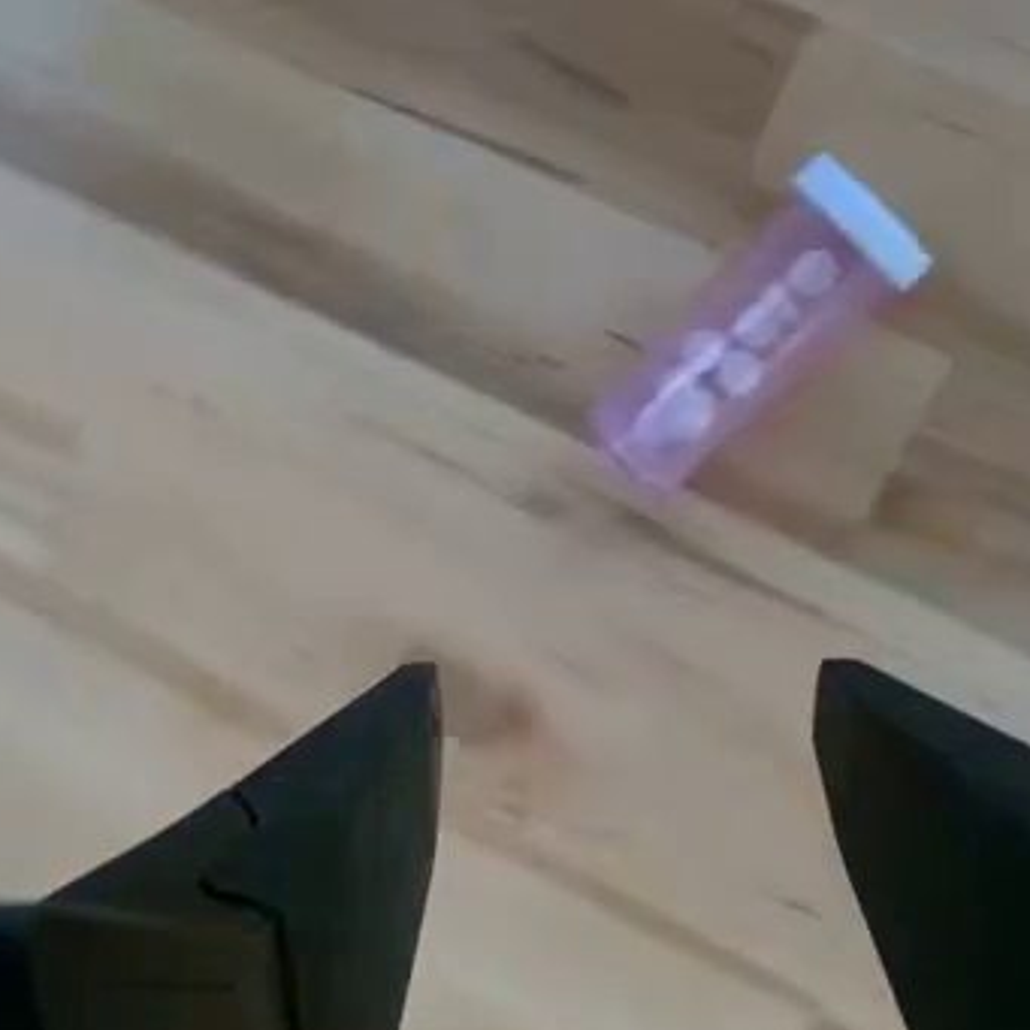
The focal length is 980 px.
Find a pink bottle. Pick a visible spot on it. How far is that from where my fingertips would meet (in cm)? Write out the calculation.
Where the fingertips would meet: pixel (647, 698), depth ≈ 10.9 cm
Pink bottle: pixel (756, 324), depth ≈ 18.9 cm
Ahead = object depth - fingertip depth = 18.9 - 10.9 = 8.0 cm
Right of the fingertips ≈ 2.9 cm
Down from the fingertips ≈ -5.8 cm
Straight-line distance = √(ahead² + right² + down²) = √(8.0² + 2.9² + (-5.8)²) = 10.3 cm
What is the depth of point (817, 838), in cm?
20.9
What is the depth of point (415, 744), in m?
0.09
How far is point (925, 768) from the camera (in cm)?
8.1
